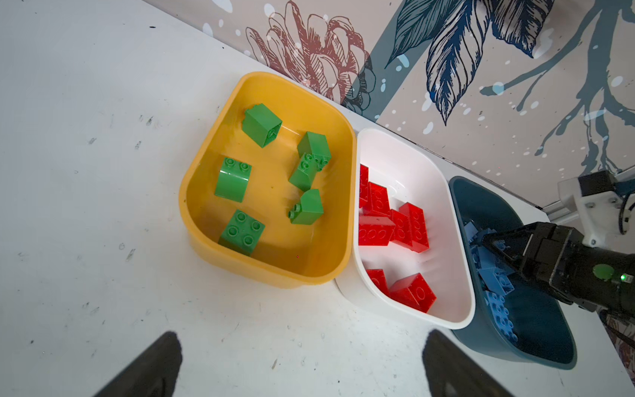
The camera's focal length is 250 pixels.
Depth of the spot at pixel x=294, y=362 from the viewer? Answer: roughly 23.8 cm
what is distance of the spot at pixel x=569, y=185 to the camera Answer: roughly 33.6 cm
Hey, which is nearer the camera, the spot at pixel x=595, y=137 or the spot at pixel x=102, y=396? Answer: the spot at pixel x=102, y=396
How far away does the spot at pixel x=551, y=318 sit from the point where this was shot? Answer: roughly 37.3 cm
